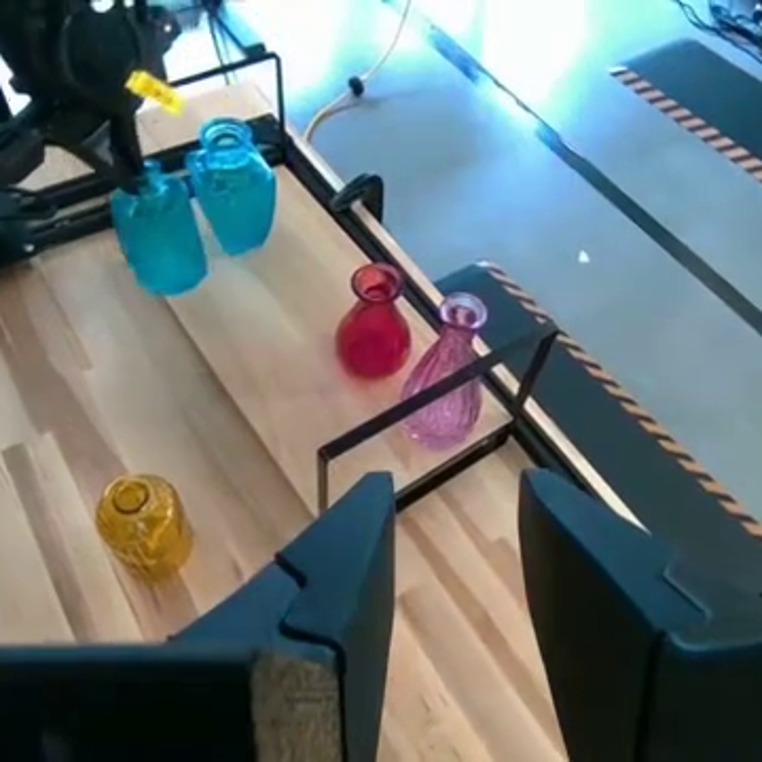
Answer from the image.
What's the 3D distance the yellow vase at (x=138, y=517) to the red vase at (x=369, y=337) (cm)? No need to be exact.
23 cm
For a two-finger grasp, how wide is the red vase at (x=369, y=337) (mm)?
54 mm
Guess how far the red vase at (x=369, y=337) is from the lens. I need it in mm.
586 mm
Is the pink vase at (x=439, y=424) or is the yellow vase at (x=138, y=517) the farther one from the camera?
The pink vase
